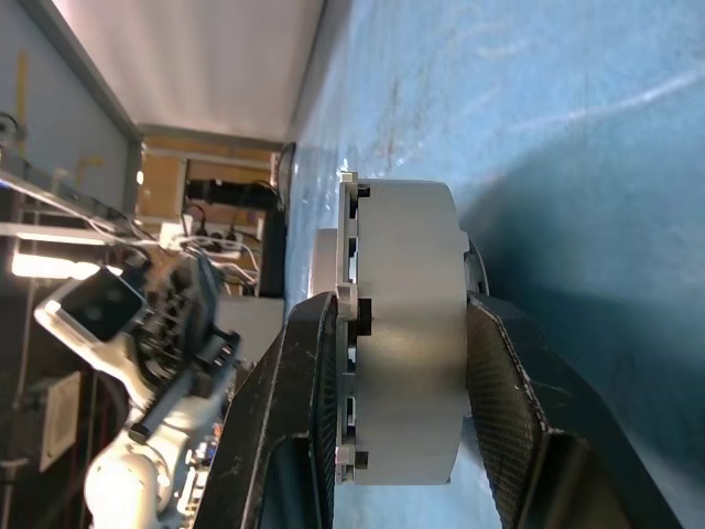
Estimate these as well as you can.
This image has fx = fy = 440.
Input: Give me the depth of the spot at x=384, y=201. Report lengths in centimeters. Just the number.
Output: 10.8
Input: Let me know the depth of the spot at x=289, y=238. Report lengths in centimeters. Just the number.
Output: 84.4
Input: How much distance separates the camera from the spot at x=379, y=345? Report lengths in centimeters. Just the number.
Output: 9.2
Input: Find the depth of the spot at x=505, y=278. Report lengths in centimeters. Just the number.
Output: 13.7
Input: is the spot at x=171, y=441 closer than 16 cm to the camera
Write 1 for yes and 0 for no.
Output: 0
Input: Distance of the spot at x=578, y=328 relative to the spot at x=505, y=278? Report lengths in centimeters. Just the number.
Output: 3.6
